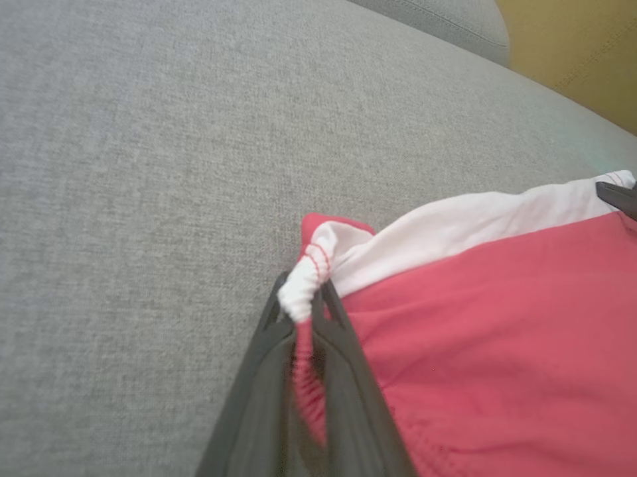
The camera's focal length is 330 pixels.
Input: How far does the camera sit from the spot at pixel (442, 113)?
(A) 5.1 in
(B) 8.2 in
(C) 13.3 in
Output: (B)
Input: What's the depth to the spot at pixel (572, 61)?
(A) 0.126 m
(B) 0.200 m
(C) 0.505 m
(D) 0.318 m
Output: (C)
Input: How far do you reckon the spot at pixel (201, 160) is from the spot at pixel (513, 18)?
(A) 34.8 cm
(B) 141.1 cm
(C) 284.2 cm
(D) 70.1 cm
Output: (D)
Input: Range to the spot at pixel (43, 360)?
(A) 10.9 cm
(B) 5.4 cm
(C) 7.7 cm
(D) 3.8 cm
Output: (C)
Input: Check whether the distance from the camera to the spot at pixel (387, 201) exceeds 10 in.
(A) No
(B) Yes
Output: (A)
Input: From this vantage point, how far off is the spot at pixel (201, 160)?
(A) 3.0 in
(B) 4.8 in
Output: (B)
